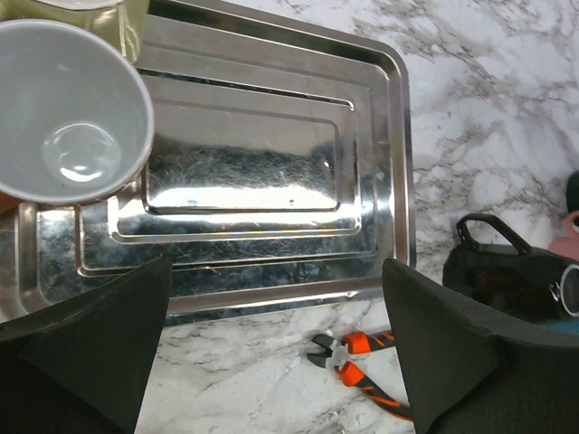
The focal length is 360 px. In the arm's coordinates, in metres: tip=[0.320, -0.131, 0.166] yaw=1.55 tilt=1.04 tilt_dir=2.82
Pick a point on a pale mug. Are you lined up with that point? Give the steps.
Pale mug: at (68, 109)
Going straight down, the gripper lands at: (197, 260)
Gap right in the picture ~ -0.092 m
Gap up in the picture ~ 0.097 m
Picture right, in the arm's axes = (cos(yaw), sin(yaw)) = (cos(1.55), sin(1.55)) = (0.021, 1.000)
Picture up, in the arm's axes = (-sin(yaw), cos(yaw)) = (-1.000, 0.021)
Move = gap right * picture right + gap up * picture up = -0.092 * (0.021, 1.000) + 0.097 * (-1.000, 0.021) = (-0.099, -0.090) m
Target = tip + move = (0.320, -0.131) + (-0.099, -0.090) = (0.221, -0.221) m
Length of the move = sqrt((-0.099)**2 + (-0.090)**2) = 0.134 m
Lined up (within 0.02 m)? 0.134 >= 0.02, so no
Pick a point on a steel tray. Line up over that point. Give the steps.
Steel tray: at (380, 181)
Going straight down, the gripper lands at: (197, 260)
Gap right in the picture ~ 0.182 m
Gap up in the picture ~ 0.081 m
Picture right, in the arm's axes = (cos(yaw), sin(yaw)) = (cos(1.55), sin(1.55)) = (0.021, 1.000)
Picture up, in the arm's axes = (-sin(yaw), cos(yaw)) = (-1.000, 0.021)
Move = gap right * picture right + gap up * picture up = 0.182 * (0.021, 1.000) + 0.081 * (-1.000, 0.021) = (-0.077, 0.184) m
Target = tip + move = (0.320, -0.131) + (-0.077, 0.184) = (0.243, 0.053) m
Length of the move = sqrt((-0.077)**2 + 0.184**2) = 0.199 m
Lined up already (within 0.02 m)? 0.199 >= 0.02, so no
